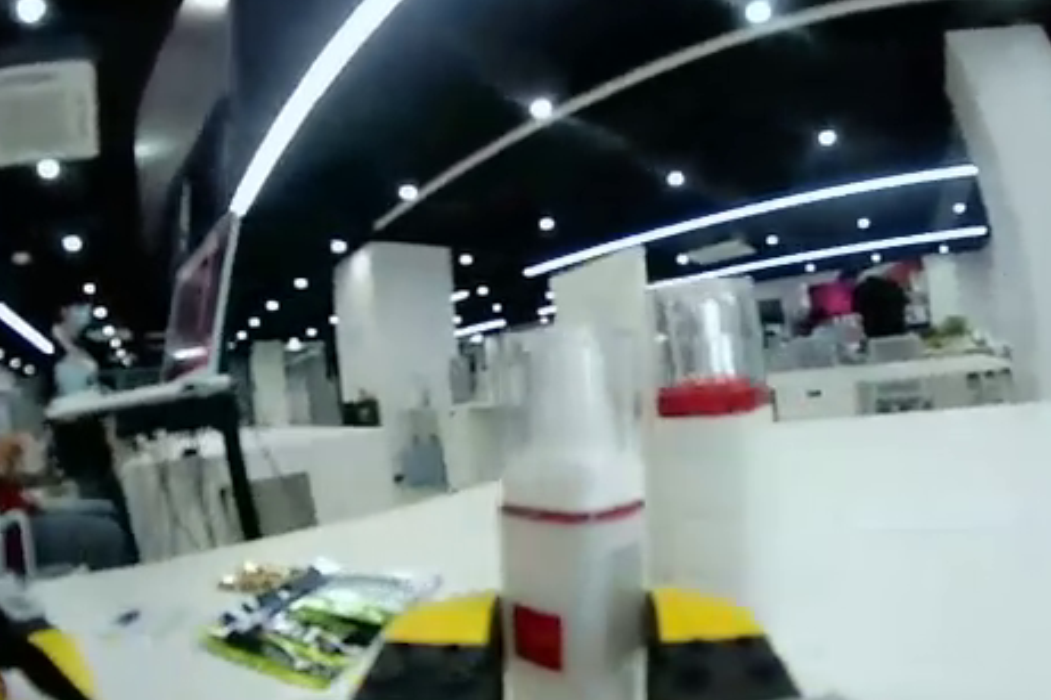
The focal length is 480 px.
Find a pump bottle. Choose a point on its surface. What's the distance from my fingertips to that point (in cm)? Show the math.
Where the fingertips would meet: at (615, 579), depth: about 12.8 cm
Pump bottle: at (573, 593), depth: about 8.8 cm
Ahead = object depth - fingertip depth = 8.8 - 12.8 = -4.0 cm
Right of the fingertips: about -1.2 cm
Down from the fingertips: about -1.4 cm
Straight-line distance = sqrt(ahead^2 + right^2 + down^2) = sqrt((-4.0)^2 + (-1.2)^2 + (-1.4)^2) = 4.4 cm
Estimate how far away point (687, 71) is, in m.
2.566
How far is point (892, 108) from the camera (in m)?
2.590
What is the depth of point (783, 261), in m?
5.055
